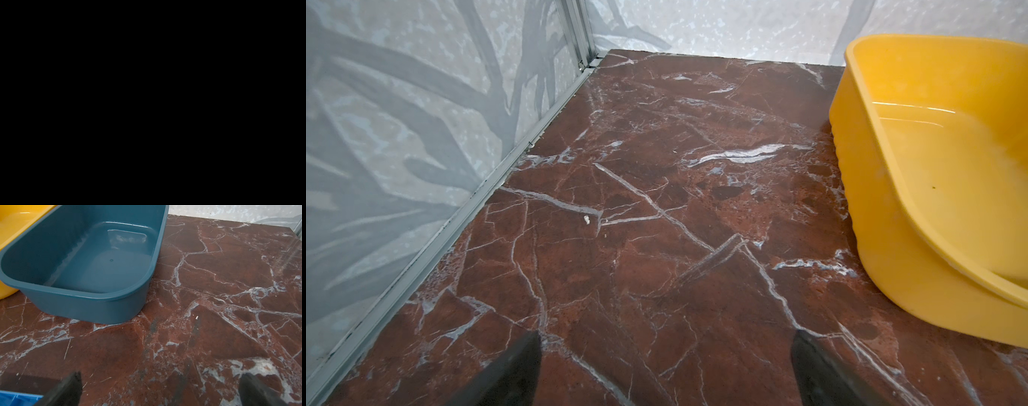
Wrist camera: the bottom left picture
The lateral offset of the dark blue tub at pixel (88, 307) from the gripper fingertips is 0.066 metres left.
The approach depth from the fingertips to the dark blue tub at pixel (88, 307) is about 0.072 metres.
